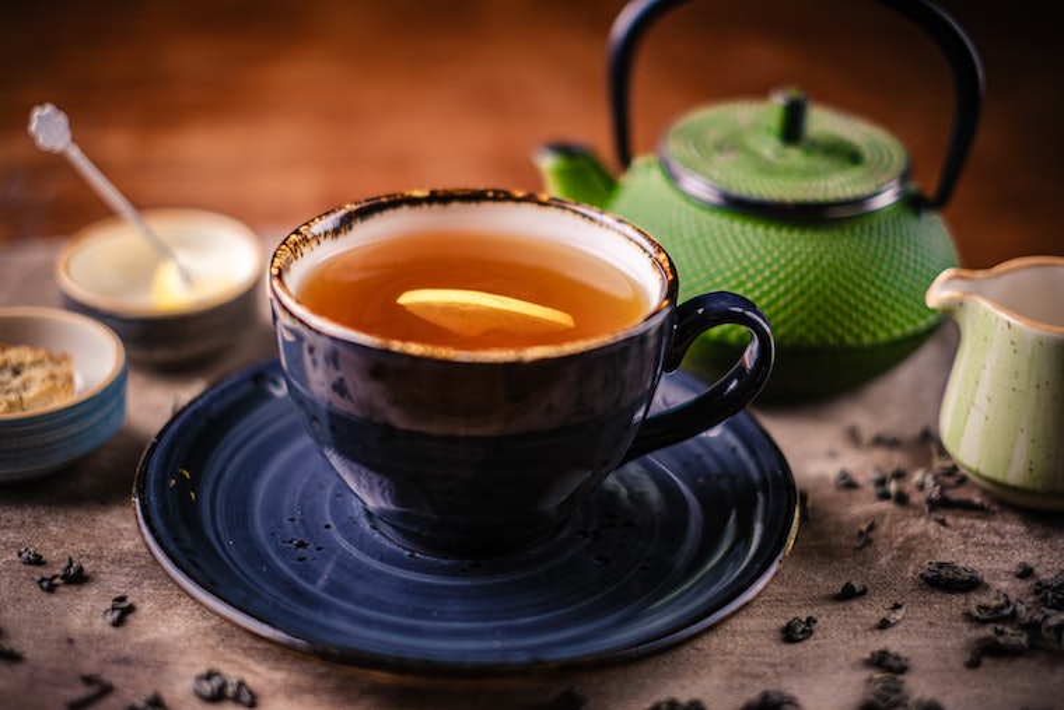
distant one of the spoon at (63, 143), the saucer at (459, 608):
spoon
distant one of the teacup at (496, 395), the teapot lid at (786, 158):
teapot lid
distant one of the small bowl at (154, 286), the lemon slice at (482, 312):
small bowl
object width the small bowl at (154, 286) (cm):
7
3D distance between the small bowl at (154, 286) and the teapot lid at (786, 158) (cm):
21
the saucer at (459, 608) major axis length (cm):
16
